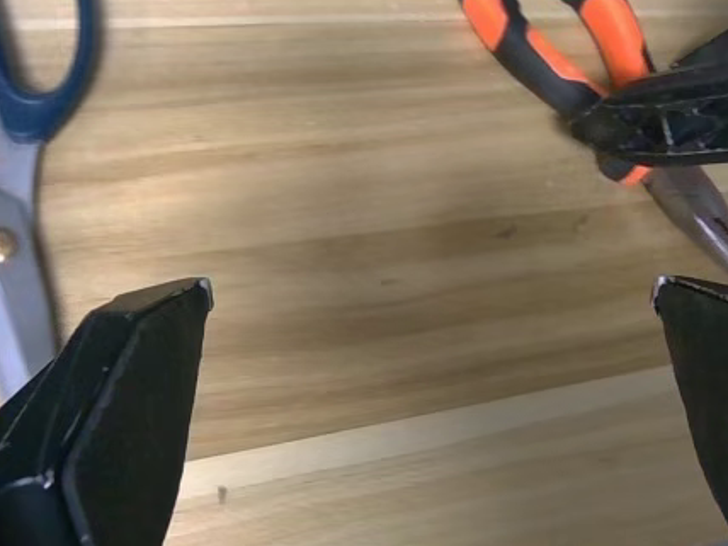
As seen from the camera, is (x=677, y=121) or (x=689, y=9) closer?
(x=677, y=121)

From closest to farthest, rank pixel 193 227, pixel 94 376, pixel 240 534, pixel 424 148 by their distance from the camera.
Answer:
pixel 94 376 < pixel 240 534 < pixel 193 227 < pixel 424 148

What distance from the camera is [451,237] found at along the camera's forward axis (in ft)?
0.703

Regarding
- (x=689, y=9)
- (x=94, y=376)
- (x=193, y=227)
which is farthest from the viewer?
(x=689, y=9)

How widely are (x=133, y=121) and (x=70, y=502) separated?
0.531ft

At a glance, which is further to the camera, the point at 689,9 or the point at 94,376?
the point at 689,9

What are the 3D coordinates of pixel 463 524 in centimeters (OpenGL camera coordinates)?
(2.8, -7.1, -18.9)

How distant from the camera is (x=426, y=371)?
0.200 metres

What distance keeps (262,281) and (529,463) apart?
9.5 cm

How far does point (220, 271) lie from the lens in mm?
196

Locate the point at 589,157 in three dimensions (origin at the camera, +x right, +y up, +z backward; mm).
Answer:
(80, 41, -235)

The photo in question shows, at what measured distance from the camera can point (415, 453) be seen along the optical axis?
0.192 m

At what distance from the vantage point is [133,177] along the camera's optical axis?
0.198 metres

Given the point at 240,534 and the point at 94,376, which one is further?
the point at 240,534

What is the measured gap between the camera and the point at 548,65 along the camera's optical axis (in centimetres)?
22.3

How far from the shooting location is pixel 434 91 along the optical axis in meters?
0.229

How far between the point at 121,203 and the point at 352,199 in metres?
0.069

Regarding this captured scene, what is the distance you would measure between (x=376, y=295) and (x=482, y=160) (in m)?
0.061

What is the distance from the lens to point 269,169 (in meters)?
0.208

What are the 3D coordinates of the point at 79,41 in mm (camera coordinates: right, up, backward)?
(-86, 70, -200)

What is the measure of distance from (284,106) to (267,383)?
8.9cm

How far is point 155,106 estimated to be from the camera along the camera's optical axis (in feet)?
0.679

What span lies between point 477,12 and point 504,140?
48 mm
